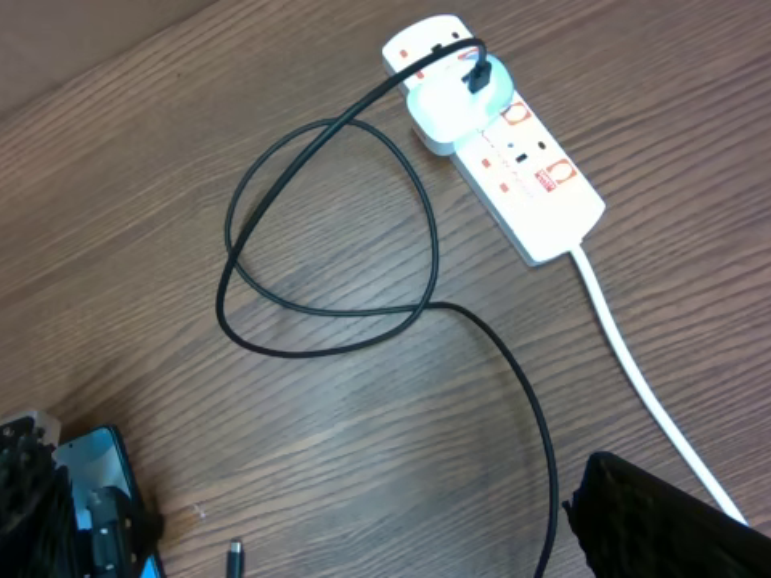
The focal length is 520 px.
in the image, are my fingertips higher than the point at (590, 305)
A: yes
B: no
B
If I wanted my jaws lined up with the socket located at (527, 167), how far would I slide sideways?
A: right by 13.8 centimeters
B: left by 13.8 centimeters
A
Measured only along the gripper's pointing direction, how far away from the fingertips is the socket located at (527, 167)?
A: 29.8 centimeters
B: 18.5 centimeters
A
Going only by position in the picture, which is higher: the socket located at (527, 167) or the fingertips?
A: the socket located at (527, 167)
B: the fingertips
A
